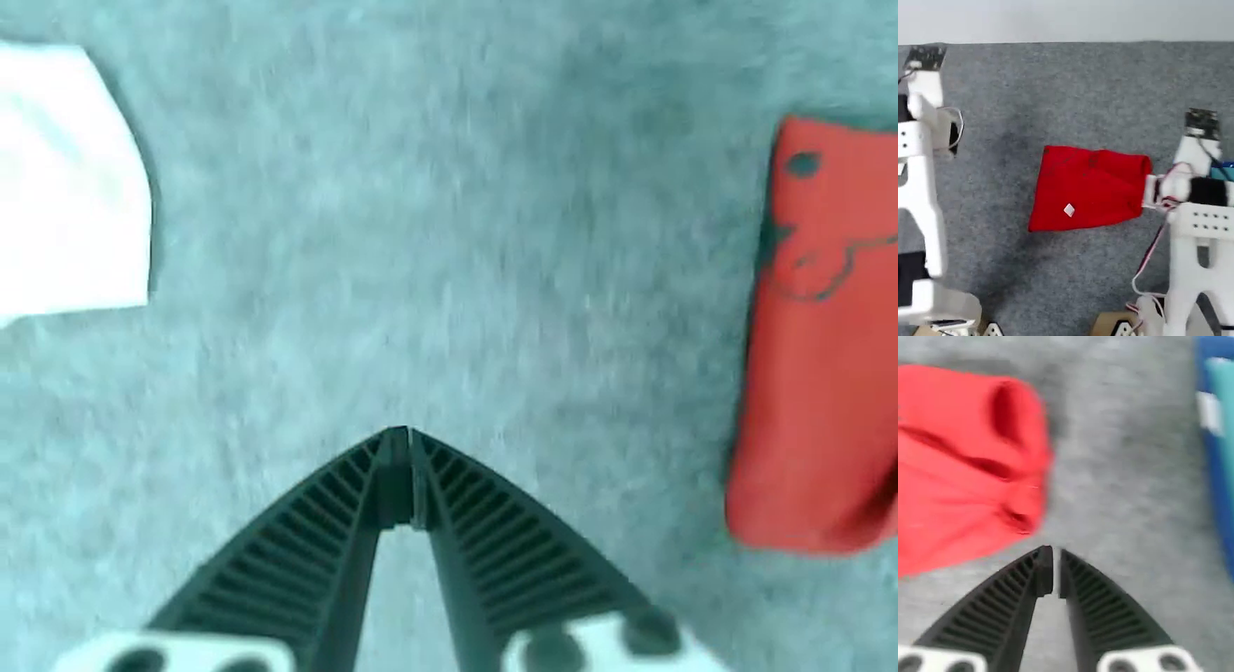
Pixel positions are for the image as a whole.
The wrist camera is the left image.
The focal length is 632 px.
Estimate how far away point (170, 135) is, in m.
0.234
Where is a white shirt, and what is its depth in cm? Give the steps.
Position in the image: (71, 174)
Opposite edges: (75, 46), (75, 309)
Size in pixels = 309 - 46 = 263 px
True size ~ 9.6 cm
Distance from the camera = focal length * true size / size in pixels = 632 * 9.6 / 263 = 23.1 cm
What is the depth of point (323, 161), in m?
0.236
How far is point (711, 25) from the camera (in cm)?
22.6
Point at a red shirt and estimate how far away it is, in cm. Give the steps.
Position in the image: (821, 338)
Opposite edges: (812, 119), (812, 553)
Size in pixels = 553 - 119 = 434 px
True size ~ 15.4 cm
Distance from the camera = focal length * true size / size in pixels = 632 * 15.4 / 434 = 22.4 cm
